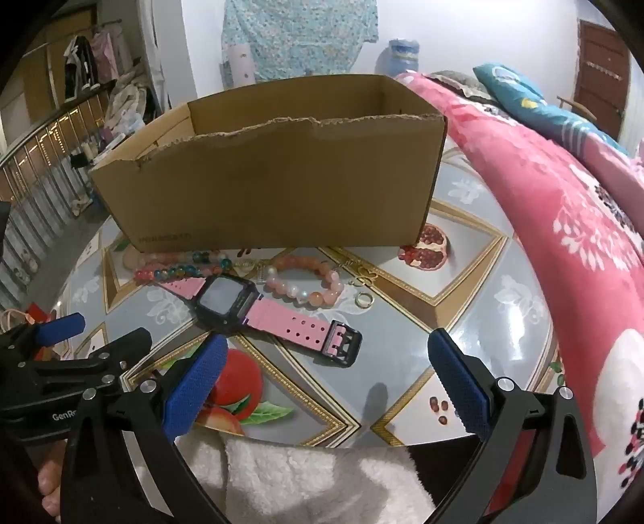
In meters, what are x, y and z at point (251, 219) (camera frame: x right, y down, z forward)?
(-0.062, -0.039, 0.190)

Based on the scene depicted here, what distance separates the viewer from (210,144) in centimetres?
14.1

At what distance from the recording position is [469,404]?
0.07m

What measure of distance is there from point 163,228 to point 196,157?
0.10m

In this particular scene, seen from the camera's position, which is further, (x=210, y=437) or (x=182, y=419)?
(x=210, y=437)

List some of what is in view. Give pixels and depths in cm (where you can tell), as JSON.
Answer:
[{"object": "watch", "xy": [257, 310], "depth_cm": 16.3}, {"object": "bracelet", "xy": [305, 282]}, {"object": "box", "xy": [273, 181], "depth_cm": 16.3}, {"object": "small gold ring", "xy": [364, 300]}]

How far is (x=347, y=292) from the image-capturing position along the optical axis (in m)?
0.17

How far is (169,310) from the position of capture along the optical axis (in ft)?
0.58

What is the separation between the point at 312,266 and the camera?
7.51 inches

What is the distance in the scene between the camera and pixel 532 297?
14.6cm

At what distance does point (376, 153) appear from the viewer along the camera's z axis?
0.14 m

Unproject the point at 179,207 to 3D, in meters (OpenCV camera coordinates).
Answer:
(-0.131, -0.053, 0.184)

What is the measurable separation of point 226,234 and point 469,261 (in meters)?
0.21

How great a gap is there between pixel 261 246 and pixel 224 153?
0.09 metres

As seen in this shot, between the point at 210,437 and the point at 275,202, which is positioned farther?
the point at 275,202

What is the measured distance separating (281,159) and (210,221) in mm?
89

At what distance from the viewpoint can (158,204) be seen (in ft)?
0.60

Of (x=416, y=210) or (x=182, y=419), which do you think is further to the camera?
(x=416, y=210)
